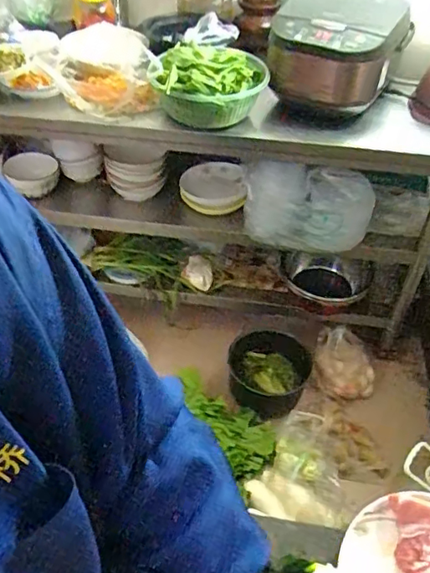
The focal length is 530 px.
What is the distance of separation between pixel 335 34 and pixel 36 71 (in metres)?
0.701

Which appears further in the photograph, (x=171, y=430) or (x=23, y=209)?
(x=171, y=430)

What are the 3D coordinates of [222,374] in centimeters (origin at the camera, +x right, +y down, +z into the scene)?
(2.5, 28.0, 169.3)

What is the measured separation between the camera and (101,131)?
128.4 cm

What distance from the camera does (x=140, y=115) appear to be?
1.198 meters

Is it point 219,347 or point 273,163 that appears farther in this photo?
point 219,347

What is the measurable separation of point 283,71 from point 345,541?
999 millimetres

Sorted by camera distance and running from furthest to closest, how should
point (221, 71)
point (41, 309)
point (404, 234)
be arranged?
1. point (404, 234)
2. point (221, 71)
3. point (41, 309)

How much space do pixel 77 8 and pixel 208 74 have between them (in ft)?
1.845

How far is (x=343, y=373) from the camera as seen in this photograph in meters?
1.683

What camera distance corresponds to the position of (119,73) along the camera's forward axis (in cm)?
124.3

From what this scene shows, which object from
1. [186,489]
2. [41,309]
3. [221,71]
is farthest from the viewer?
[221,71]

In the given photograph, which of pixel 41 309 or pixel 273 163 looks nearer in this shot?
pixel 41 309

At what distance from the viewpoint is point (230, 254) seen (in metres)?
1.699

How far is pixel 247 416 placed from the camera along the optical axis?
159.4cm

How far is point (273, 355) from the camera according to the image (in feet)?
5.542

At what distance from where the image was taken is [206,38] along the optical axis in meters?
1.266

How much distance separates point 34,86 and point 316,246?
84.2cm

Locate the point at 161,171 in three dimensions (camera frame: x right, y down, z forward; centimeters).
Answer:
(-15.5, -33.1, 152.1)

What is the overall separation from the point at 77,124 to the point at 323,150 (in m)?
0.605

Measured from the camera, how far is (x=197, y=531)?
37.8 centimetres

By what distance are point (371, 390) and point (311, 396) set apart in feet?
0.665

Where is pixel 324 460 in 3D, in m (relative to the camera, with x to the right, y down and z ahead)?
(0.299, 0.477, 1.458)
